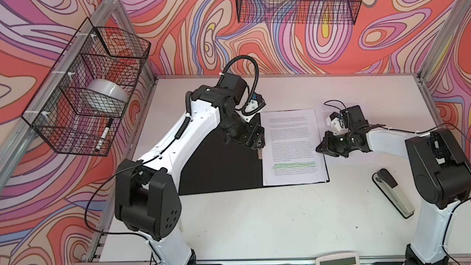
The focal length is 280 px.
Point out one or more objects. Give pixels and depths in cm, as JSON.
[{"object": "beige black stapler", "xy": [382, 177], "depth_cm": 89.7}, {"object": "white tape roll", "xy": [120, 92], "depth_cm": 75.5}]
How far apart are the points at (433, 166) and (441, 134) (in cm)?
7.4
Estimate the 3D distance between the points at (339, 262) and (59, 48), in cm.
90.9
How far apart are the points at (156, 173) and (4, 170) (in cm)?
35.9
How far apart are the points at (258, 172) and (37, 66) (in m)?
0.657
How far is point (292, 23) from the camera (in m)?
1.103
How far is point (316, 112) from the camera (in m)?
1.104
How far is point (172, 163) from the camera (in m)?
0.480
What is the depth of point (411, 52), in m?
1.209
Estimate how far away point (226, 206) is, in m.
0.883
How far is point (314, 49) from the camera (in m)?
1.188
